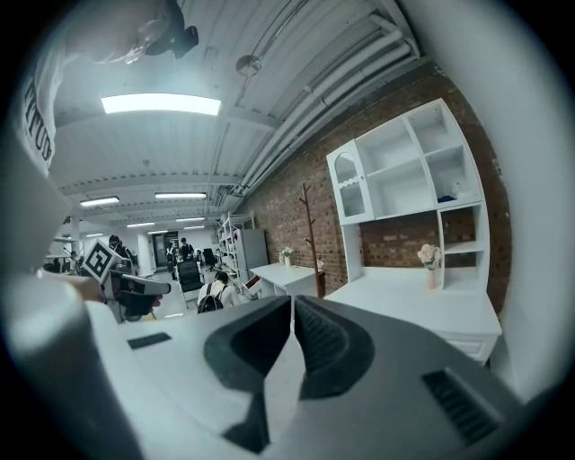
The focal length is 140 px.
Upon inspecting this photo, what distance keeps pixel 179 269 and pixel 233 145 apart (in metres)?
2.752

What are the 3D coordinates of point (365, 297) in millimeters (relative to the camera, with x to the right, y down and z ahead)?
(465, 453, 783)

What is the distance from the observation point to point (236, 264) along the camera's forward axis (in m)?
2.901

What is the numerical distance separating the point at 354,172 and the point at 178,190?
4.048 m

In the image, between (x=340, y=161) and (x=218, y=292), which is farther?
(x=218, y=292)

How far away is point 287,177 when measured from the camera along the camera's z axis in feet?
6.937

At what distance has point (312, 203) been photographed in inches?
68.45

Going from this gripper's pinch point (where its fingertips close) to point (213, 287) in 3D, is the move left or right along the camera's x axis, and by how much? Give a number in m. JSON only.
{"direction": "left", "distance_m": 0.964}

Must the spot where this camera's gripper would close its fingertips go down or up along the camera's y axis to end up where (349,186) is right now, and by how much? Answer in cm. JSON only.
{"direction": "up", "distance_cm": 38.3}

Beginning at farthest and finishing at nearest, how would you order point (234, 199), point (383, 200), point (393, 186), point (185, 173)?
point (234, 199)
point (185, 173)
point (383, 200)
point (393, 186)

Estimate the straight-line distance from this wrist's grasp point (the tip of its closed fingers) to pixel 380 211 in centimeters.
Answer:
108.4

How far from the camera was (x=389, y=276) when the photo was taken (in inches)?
38.42

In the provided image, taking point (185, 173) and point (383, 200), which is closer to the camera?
point (383, 200)

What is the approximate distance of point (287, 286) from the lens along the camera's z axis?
1.361 meters

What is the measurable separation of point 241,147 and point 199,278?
2.853 m

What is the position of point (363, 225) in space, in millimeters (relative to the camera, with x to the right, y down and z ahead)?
(661, -30, 1228)

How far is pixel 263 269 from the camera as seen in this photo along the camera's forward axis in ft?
7.163

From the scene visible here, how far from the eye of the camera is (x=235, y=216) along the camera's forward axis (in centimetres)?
319.5

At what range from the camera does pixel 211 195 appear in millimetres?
3821

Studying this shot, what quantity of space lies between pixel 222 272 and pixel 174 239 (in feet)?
12.663

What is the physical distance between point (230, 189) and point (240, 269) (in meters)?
2.166

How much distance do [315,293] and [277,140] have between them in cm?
199.3

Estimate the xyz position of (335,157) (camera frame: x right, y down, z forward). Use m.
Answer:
(0.345, -0.601, 1.044)

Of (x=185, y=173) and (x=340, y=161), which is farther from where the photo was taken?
(x=185, y=173)

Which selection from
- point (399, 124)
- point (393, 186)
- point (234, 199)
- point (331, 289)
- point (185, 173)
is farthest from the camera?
point (234, 199)

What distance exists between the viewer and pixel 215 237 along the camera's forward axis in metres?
4.694

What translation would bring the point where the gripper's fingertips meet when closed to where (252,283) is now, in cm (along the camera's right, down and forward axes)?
(-71.3, 86.9, 205.7)
